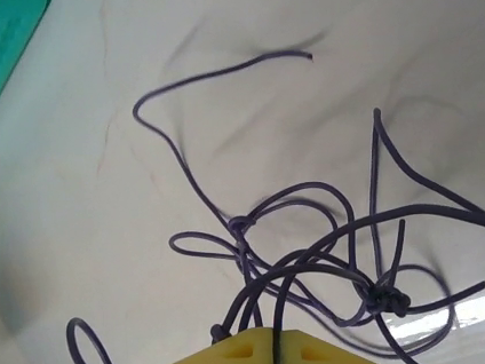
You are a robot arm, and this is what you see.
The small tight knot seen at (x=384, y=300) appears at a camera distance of 150 mm.
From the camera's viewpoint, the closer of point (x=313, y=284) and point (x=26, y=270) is point (x=313, y=284).
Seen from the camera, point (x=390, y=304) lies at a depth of 149 mm.
